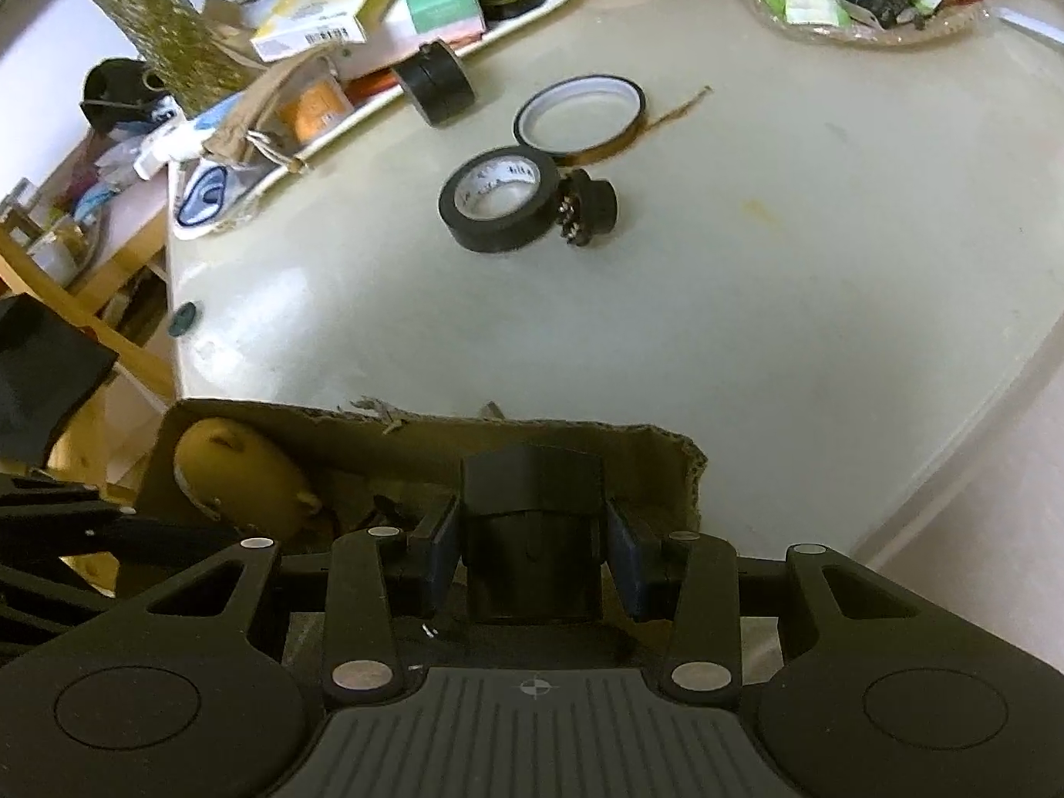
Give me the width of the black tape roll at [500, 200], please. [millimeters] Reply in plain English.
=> My estimate is 71 mm.
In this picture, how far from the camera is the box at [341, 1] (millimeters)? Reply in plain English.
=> 381 mm from the camera.
